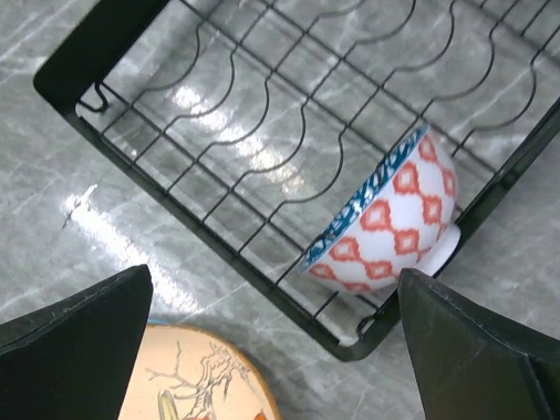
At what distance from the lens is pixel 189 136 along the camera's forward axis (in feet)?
1.167

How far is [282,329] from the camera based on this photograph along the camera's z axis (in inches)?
12.90

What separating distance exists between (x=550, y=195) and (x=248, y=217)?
0.226 meters

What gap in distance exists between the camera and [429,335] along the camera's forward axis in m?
0.114

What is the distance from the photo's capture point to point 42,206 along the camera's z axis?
0.365m

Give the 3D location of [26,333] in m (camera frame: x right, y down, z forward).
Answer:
(-0.051, 0.025, 0.087)

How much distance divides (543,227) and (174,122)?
295 mm

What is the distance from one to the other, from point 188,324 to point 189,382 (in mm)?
45

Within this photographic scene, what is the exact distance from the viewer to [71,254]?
35.7 centimetres

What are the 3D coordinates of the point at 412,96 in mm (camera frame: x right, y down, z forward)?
(102, -87, 336)

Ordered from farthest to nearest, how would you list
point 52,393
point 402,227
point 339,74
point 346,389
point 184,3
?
point 184,3 → point 339,74 → point 346,389 → point 402,227 → point 52,393

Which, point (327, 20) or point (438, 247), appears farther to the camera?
point (327, 20)

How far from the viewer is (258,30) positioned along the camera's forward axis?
1.179 feet

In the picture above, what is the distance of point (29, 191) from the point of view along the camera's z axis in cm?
36.8

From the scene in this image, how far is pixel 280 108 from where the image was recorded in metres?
0.349

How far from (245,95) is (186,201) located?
3.81 inches

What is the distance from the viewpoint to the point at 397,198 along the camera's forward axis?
0.687ft

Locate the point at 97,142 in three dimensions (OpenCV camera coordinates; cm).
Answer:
(-12.5, -4.6, 30.1)

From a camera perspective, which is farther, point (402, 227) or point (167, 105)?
point (167, 105)

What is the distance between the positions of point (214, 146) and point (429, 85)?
0.574 ft

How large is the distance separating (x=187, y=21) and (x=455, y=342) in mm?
350

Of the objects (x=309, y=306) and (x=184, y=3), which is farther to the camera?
(x=184, y=3)

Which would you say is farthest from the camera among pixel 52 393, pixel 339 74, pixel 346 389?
pixel 339 74
